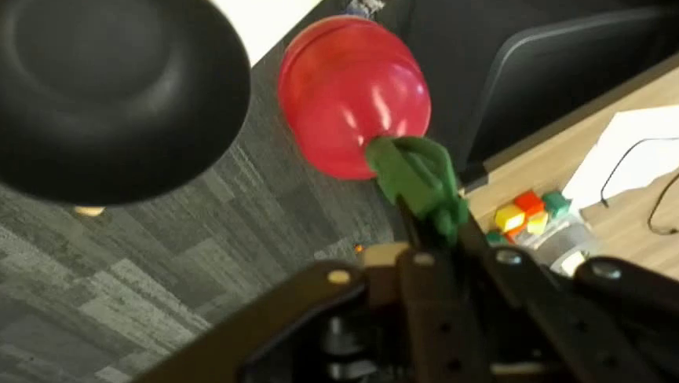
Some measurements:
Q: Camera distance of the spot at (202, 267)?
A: 164.9 cm
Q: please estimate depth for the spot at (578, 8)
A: 107.2 cm
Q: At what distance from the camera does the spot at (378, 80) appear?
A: 19.6 cm
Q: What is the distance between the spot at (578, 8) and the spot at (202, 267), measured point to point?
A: 115.6 cm
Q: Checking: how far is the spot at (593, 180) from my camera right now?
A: 106.3 cm
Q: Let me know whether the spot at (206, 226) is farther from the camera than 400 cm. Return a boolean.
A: false
